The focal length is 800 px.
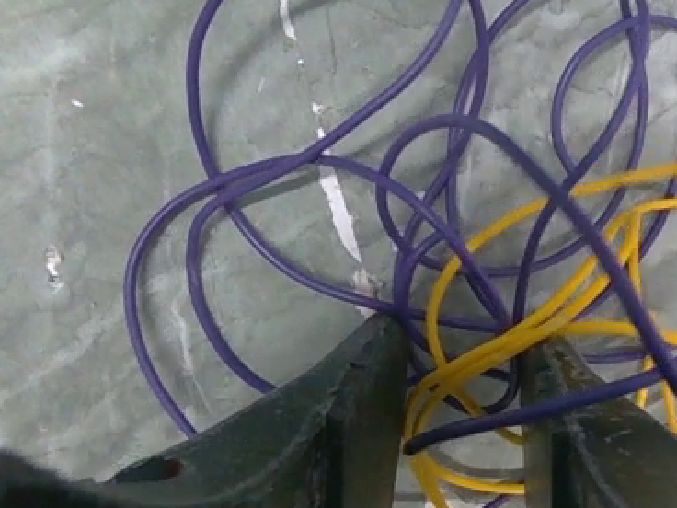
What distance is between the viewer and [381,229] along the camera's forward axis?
5.84 inches

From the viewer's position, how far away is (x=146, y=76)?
0.139m

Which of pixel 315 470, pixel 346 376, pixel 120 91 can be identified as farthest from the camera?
pixel 120 91

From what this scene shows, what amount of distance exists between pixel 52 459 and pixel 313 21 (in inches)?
3.52

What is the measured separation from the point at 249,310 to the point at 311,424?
59 millimetres

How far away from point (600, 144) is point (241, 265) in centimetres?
7.2

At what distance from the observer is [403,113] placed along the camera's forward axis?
0.474ft

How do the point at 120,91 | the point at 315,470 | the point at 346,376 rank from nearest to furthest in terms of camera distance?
the point at 315,470 < the point at 346,376 < the point at 120,91

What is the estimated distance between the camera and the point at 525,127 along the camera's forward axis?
147mm

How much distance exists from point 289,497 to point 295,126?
8.4 cm

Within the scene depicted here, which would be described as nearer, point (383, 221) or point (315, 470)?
point (315, 470)

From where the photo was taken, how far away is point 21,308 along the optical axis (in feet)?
0.476

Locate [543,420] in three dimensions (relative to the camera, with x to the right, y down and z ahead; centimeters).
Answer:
(2.5, 2.0, 9.3)

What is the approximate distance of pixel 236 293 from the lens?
0.148m

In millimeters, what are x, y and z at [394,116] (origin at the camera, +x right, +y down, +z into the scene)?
(10, -25, 144)

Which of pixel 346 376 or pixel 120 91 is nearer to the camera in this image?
pixel 346 376

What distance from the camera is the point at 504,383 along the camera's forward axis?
0.507 feet

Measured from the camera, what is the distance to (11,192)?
0.141 meters

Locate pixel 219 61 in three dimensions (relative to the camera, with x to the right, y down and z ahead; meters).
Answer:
(-0.019, -0.032, 0.139)

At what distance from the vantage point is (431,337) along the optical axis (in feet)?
0.488

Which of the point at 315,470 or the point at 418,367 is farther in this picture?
the point at 418,367

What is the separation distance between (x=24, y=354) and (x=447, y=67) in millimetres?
88

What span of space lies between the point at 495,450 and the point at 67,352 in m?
0.082
